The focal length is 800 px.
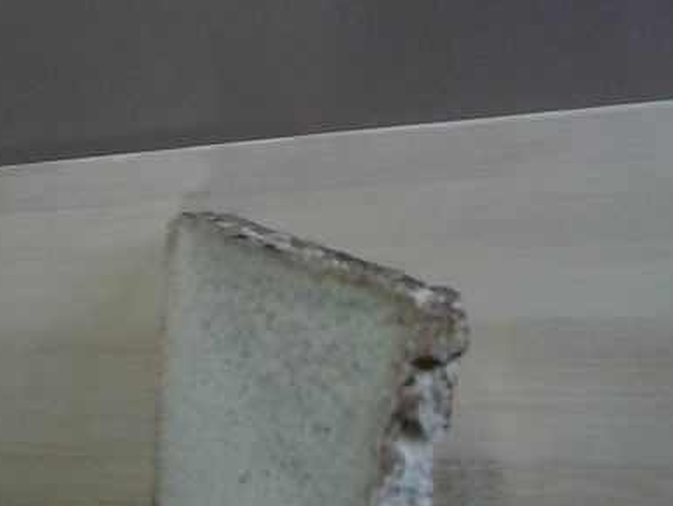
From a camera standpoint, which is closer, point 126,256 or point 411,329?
point 411,329

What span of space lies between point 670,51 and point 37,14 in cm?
20.1

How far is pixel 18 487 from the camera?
271 mm

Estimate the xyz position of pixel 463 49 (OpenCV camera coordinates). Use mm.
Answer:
(37, -59, 231)

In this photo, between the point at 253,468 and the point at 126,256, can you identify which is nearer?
the point at 253,468

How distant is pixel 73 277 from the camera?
0.842 feet

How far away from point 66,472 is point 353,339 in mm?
147

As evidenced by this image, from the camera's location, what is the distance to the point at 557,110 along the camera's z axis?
0.226 m

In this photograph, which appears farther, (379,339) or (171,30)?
(171,30)

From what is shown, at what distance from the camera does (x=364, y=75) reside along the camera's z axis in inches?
9.44

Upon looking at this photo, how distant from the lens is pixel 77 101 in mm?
266

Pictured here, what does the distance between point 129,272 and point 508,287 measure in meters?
0.115

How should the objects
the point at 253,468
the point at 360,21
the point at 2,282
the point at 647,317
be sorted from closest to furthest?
the point at 253,468 < the point at 647,317 < the point at 360,21 < the point at 2,282

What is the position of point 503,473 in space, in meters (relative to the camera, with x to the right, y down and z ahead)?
(0.045, 0.060, 0.227)

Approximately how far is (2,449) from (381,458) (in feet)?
0.554

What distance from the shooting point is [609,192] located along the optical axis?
0.213m

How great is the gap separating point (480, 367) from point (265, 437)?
0.071m

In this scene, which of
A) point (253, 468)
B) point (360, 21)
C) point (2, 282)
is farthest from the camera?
point (2, 282)

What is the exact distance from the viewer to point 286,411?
177 millimetres

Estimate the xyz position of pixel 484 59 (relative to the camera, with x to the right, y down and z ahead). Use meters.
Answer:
(0.042, -0.056, 0.230)

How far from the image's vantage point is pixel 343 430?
0.163 metres

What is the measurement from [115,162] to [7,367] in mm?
79

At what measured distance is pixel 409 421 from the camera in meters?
0.154
